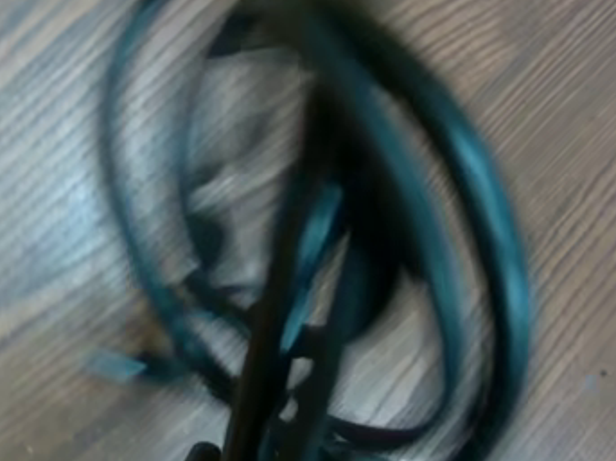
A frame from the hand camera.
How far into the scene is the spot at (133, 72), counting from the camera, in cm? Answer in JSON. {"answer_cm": 31.4}
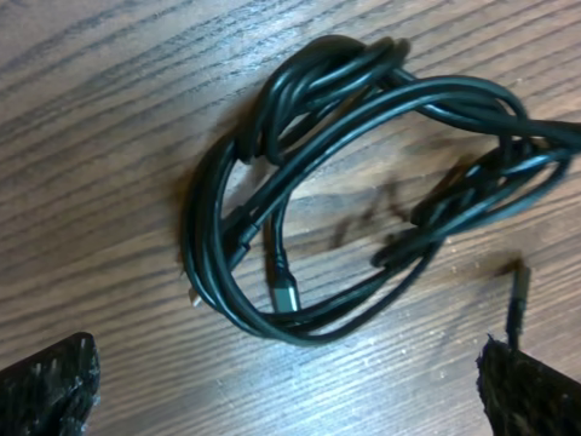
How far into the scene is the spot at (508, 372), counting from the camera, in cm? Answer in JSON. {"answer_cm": 8.3}
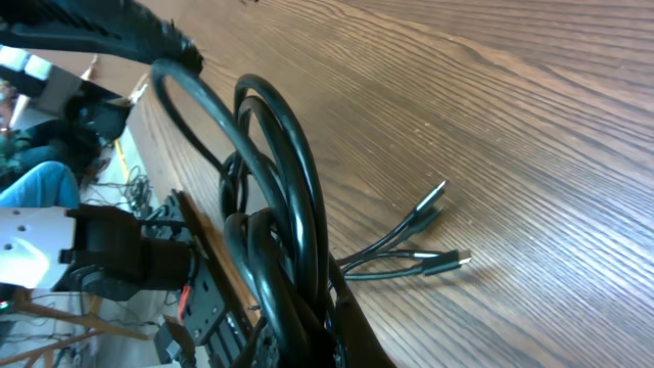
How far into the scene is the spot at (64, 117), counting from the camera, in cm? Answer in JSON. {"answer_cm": 257.1}
